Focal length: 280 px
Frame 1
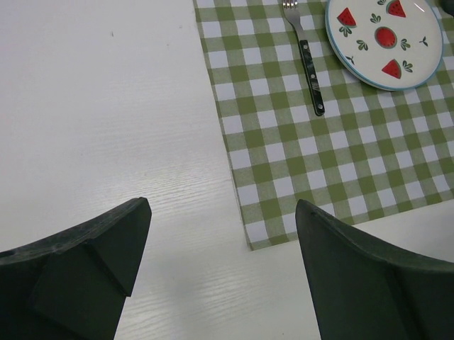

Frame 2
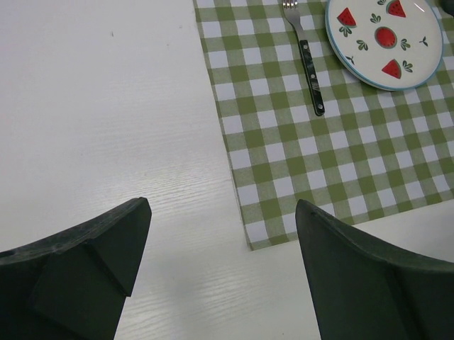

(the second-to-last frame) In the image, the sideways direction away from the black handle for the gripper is left.
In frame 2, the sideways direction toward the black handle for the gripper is right.
